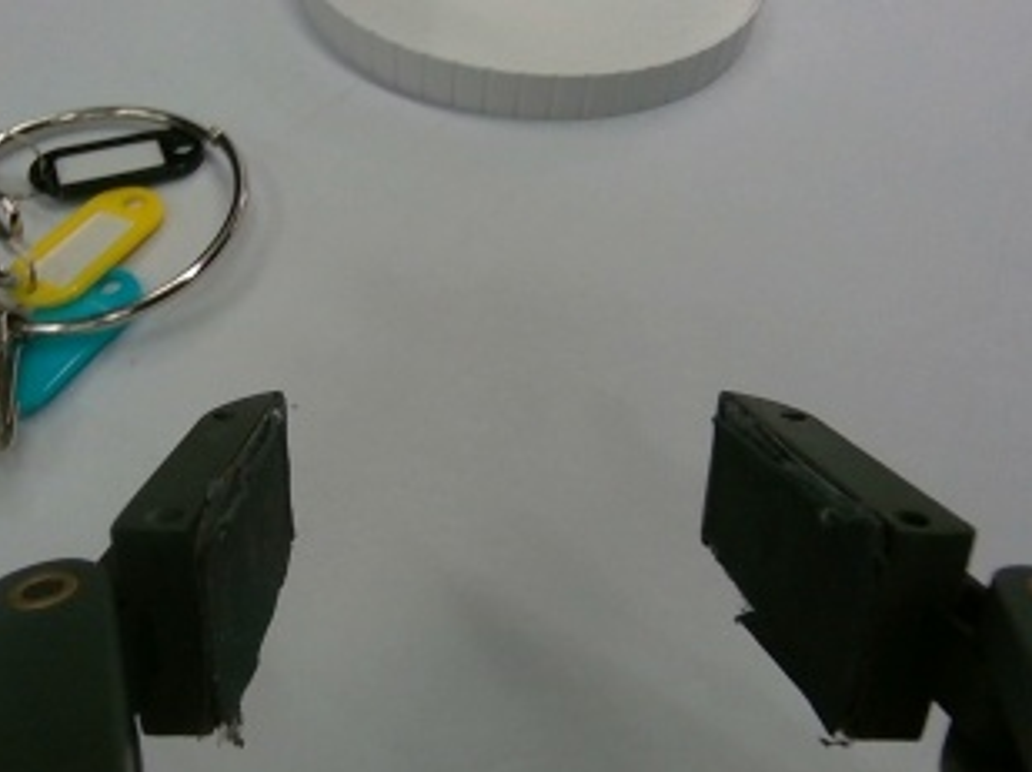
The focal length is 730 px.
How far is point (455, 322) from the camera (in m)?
0.18
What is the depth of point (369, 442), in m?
0.17
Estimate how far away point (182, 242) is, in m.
0.20
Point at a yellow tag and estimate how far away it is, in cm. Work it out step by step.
Location: (105, 228)
Endpoints: (19, 300), (152, 193)
Apparent size = √((152 - 19)² + (300 - 193)²) = 171 px
Physical size ≈ 4.6 cm
Depth = focal length × physical size / apparent size = 730 × 4.6 / 171 = 19.6 cm
